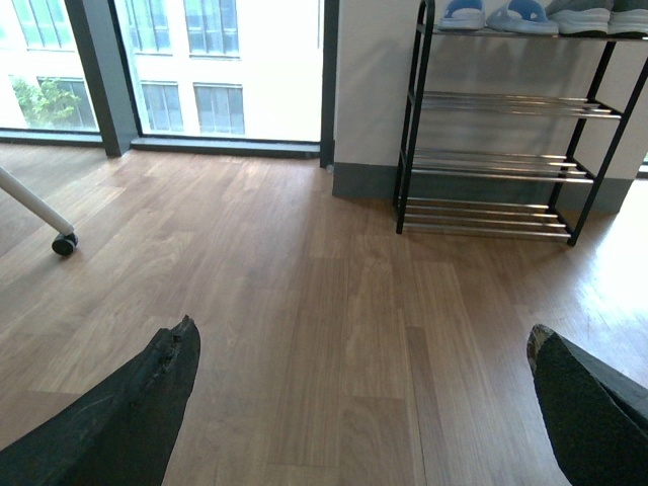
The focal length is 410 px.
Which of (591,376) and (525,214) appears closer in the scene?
(591,376)

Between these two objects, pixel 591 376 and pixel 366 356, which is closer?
pixel 591 376

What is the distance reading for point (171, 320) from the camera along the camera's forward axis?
81.5 centimetres

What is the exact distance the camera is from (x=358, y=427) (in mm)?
625

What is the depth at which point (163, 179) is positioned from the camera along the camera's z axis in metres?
1.413

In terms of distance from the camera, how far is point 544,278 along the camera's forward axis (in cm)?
94.9

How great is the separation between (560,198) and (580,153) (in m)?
0.141

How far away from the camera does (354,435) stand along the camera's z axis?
61.4 cm

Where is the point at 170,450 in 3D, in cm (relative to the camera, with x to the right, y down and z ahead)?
(-3.3, 4.3, 8.5)

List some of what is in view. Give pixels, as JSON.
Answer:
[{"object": "shoe rack", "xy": [501, 122]}]

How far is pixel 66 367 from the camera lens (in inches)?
28.02

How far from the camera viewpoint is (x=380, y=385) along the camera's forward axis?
0.691 m

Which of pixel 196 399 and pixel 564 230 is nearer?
pixel 196 399

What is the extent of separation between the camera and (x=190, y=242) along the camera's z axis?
1.065 metres

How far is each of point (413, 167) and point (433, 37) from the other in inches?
13.32

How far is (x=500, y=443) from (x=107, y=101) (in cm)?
163.2

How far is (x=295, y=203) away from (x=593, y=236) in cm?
86.2

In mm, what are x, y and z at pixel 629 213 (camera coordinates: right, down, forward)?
(935, -105, 1221)
